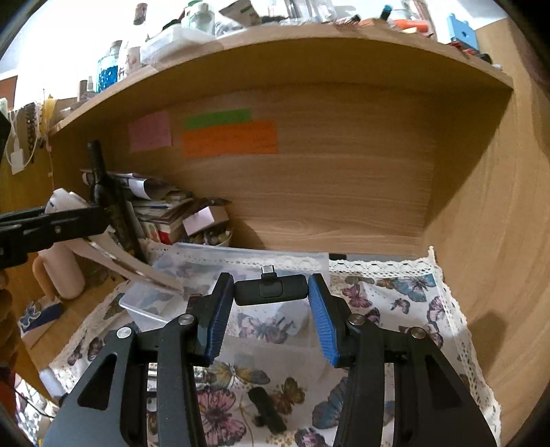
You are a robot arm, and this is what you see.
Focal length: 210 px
Input: Which of the point at 140,80 and the point at 269,220 is the camera farther from?
Output: the point at 269,220
Input: Which of the point at 308,403 and the point at 308,147 is the camera farther from?
Output: the point at 308,147
Input: Which of the point at 377,300 and the point at 411,225 is the camera farther from?
Output: the point at 411,225
